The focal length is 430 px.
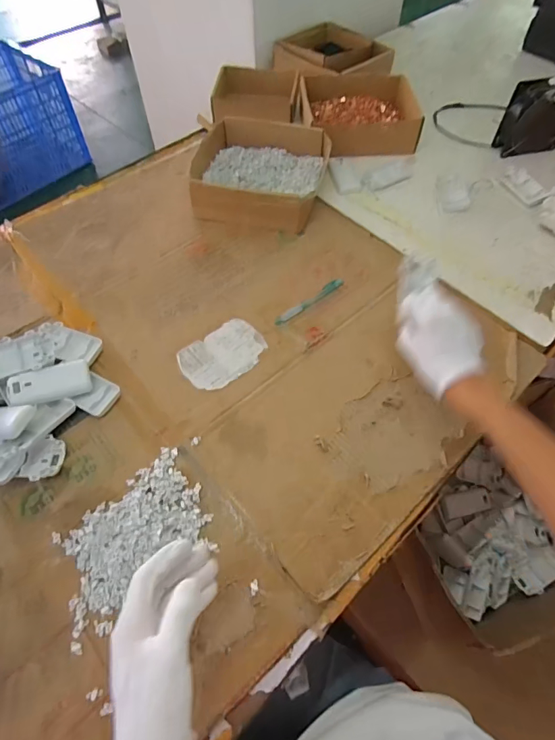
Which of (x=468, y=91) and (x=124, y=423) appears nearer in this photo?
(x=124, y=423)

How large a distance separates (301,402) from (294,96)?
2.079 ft

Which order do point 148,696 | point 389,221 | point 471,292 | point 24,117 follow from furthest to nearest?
point 24,117
point 389,221
point 471,292
point 148,696

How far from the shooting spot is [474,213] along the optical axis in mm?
714

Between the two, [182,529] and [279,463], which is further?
[279,463]

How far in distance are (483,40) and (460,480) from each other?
104.2 centimetres

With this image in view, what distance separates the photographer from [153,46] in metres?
1.174

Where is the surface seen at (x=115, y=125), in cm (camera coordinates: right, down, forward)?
(-80.6, -122.0, 215.6)

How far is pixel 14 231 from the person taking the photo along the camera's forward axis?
71.0 cm

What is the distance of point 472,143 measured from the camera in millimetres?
816

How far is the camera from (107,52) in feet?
7.556

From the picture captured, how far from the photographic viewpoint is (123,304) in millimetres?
633

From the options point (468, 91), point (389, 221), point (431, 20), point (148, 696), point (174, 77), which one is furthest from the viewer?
point (174, 77)

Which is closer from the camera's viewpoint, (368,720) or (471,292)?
(368,720)

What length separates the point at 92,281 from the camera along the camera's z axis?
657 millimetres

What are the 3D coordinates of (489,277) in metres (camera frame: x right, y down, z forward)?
(0.319, -0.140, 0.650)

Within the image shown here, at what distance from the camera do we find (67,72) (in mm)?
2135

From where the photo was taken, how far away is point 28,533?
46.6 cm

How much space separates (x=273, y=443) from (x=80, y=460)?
0.226m

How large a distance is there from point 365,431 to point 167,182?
0.566 metres

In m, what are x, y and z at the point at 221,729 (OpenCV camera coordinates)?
(-0.050, 0.321, 0.386)

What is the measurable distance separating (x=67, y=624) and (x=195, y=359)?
1.054 ft

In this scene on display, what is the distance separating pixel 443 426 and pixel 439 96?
2.403ft
